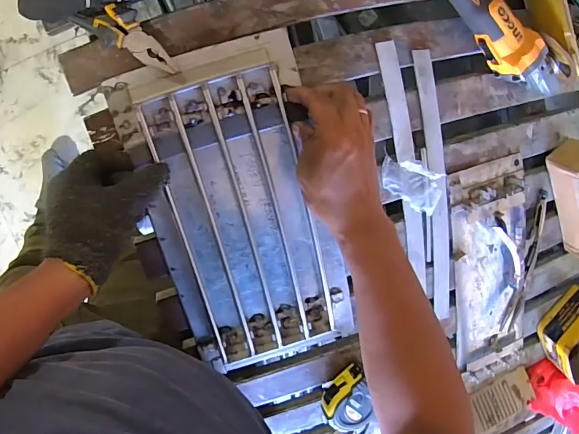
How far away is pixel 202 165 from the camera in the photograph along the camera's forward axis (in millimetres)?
475

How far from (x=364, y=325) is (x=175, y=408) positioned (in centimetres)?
20.9

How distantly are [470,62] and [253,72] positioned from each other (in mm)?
280

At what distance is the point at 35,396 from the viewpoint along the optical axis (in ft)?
0.970

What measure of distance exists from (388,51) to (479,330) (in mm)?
429

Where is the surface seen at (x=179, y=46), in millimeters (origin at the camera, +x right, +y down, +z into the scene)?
(-106, -181, 435)

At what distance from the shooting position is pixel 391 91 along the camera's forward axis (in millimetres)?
504

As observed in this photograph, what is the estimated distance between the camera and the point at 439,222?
0.567 metres

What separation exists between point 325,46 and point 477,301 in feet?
1.359

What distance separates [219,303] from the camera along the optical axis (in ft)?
1.735

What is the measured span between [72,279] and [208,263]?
0.620ft

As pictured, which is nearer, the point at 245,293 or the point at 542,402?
the point at 245,293

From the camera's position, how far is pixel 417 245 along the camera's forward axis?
0.571m

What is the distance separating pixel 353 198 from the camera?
0.428 m

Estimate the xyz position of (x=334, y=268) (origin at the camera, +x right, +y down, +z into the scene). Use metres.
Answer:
(0.056, 0.062, 0.549)

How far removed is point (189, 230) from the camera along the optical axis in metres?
0.496

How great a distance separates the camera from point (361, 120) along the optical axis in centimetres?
44.0

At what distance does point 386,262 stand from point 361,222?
0.046 meters

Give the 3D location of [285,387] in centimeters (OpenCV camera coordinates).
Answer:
(0.0, 23.4, 59.2)
